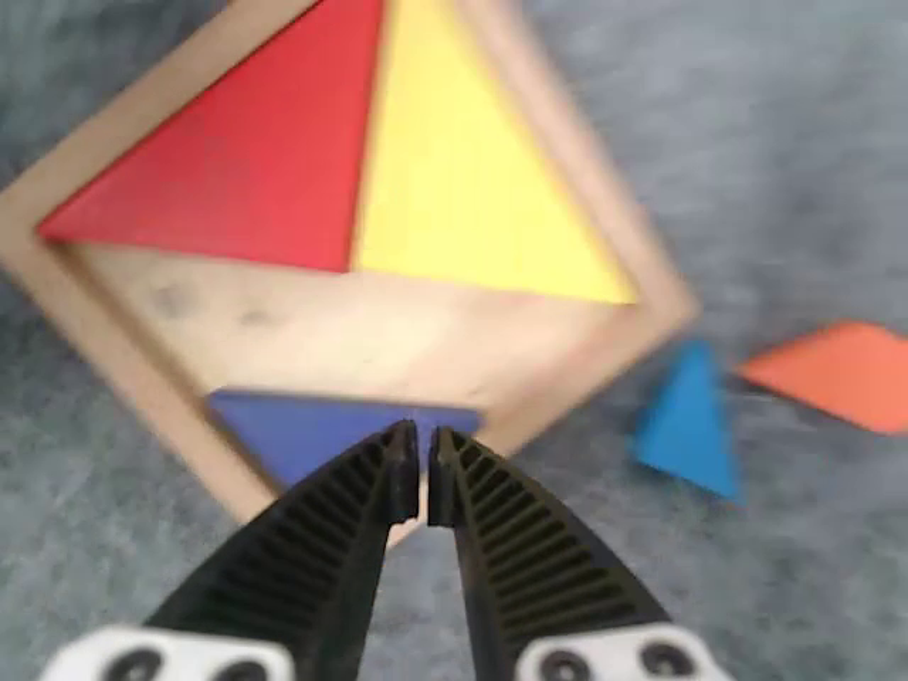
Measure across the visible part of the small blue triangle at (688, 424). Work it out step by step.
Physical size: about 2.4 cm
Edges: (634, 432), (725, 419)
Size in the image = sqrt((725 - 634)^2 + (432 - 419)^2) = 92 px
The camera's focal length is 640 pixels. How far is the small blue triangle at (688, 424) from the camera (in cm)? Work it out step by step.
Distance from the camera = focal length * physical size / size in the image = 640 * 2.4 / 92 = 16.7 cm
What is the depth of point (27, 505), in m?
0.161
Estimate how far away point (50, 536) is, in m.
0.163
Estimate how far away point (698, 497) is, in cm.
18.2
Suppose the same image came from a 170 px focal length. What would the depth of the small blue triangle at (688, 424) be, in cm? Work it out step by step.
Distance from the camera = focal length * physical size / size in the image = 170 * 2.4 / 92 = 4.4 cm
